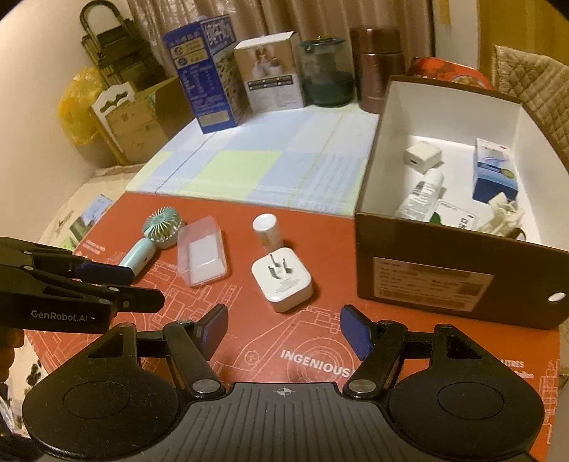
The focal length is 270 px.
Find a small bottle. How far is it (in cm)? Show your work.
Location: (265, 226)
Edge pixels: (258, 237), (277, 227)
Size in the image = √((277 - 258)² + (237 - 227)²) = 21 px
Real size ≈ 2.4 cm
Depth = focal length · real size / size in the image = 270 · 2.4 / 21 = 30.9 cm
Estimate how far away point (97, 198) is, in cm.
90.0
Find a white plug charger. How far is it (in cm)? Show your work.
Location: (283, 279)
Edge pixels: (270, 253), (297, 304)
Size in the image = √((297 - 270)² + (304 - 253)²) = 58 px
Real size ≈ 6.0 cm
Depth = focal length · real size / size in the image = 270 · 6.0 / 58 = 27.9 cm
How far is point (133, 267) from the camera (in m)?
0.33
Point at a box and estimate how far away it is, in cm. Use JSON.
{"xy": [267, 60], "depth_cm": 48.9}
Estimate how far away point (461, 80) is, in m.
0.36
